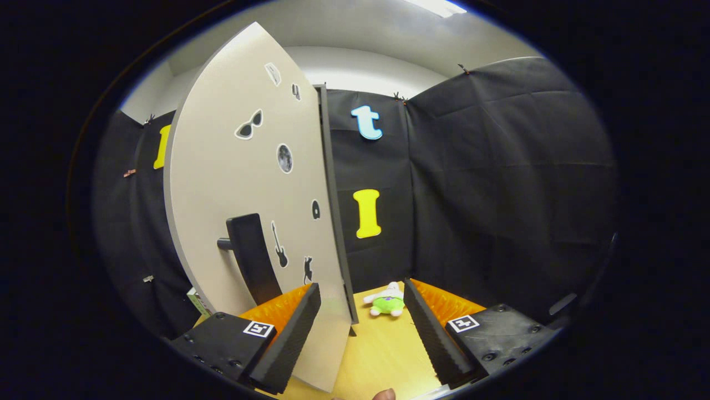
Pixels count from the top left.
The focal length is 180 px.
Question: Is the small green-and-white plush toy @ (385, 301) at a shallower depth than pixel (401, 99)?
Answer: yes

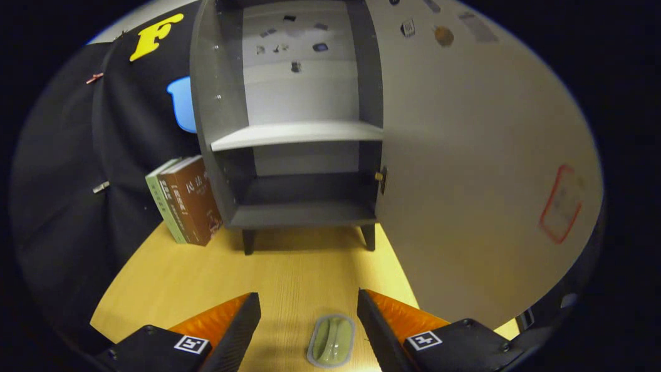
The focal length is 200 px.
Question: Is pixel (290, 66) at a shallower depth than the pale shelf @ (297, 135)?
Answer: no

